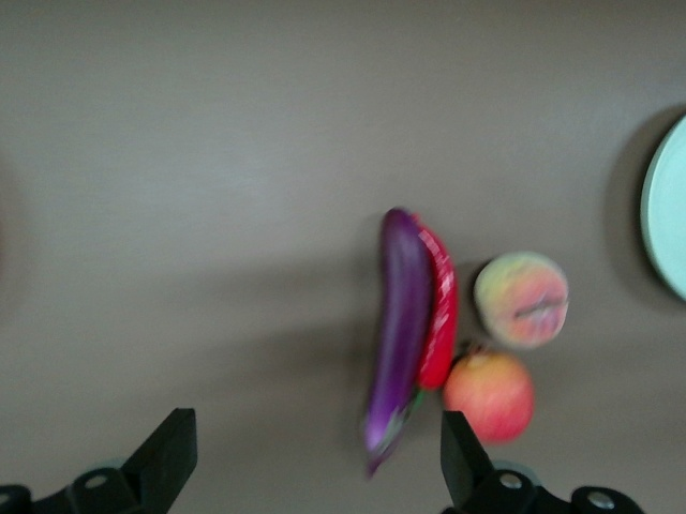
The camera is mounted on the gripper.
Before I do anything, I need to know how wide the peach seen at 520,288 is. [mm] 77 mm
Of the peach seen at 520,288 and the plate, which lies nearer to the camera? The peach
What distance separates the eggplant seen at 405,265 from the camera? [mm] 353 mm
